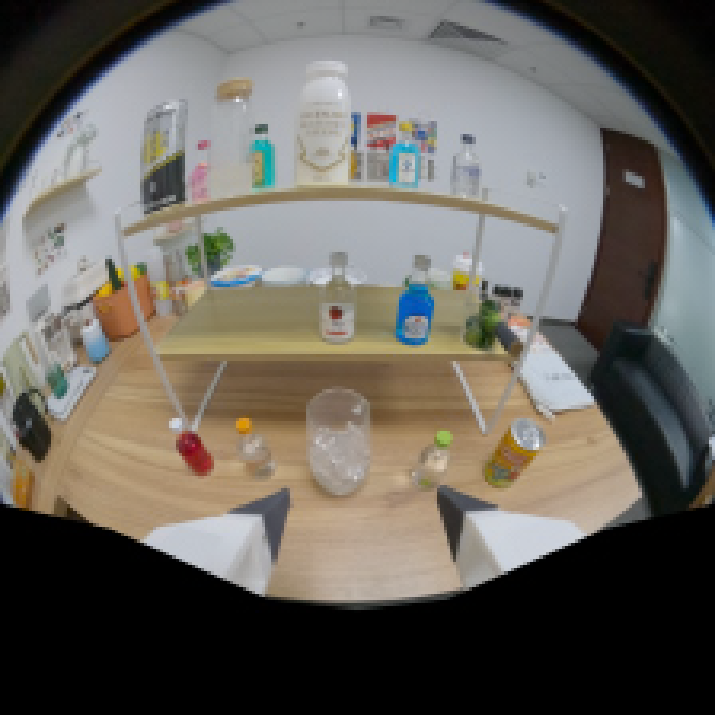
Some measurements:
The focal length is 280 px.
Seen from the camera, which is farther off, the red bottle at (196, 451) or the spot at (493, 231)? spot at (493, 231)
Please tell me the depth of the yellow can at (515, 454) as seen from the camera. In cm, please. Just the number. 28.5
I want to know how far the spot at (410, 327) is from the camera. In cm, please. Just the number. 30.1
